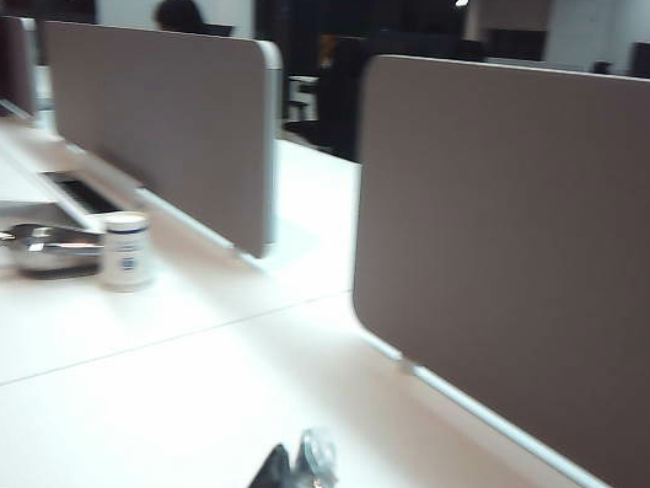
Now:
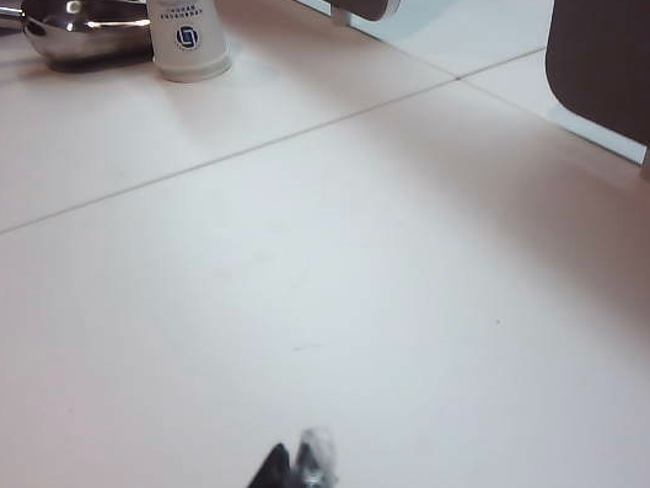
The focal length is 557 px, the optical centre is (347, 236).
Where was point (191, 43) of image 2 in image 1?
[130, 268]
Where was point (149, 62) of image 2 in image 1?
[96, 275]
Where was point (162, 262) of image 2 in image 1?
[102, 408]
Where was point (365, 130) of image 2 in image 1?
[242, 332]
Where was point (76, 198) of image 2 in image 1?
[44, 367]
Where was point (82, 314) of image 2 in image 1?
[51, 436]
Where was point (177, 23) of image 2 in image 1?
[123, 255]
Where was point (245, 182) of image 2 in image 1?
[159, 362]
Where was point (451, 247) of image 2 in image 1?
[281, 405]
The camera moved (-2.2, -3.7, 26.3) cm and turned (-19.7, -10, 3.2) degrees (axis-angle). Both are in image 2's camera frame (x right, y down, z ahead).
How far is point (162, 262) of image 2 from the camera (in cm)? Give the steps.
Same point in image 1: (102, 408)
Lens distortion: small
With the camera's turn undone = (102, 408) rotated by (19.7, 10, -3.2) degrees = (223, 216)
Shift in x = 223 - 162 = 61 px
Pixels from centre = 223 - 347 = -124 px
Depth = (focal length * move right - pixels from centre * move ahead) / shift = (557 * (-2.2) - (-124) * 26.3) / 61 = (-1225.4 - (-3261.2)) / 61 = 2035.8 / 61 = 33.4 cm
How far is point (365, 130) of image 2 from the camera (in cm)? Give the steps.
Same point in image 1: (242, 332)
Lens distortion: small
With the camera's turn undone = (242, 332) rotated by (19.7, 10, -3.2) degrees = (341, 141)
Shift in x = 341 - 365 = -24 px
Pixels from centre = 341 - 347 = -6 px
Depth = (focal length * move right - pixels from centre * move ahead) / shift = (557 * (-2.2) - (-6) * 26.3) / (-24) = (-1225.4 - (-157.8)) / (-24) = -1067.6 / (-24) = 44.5 cm
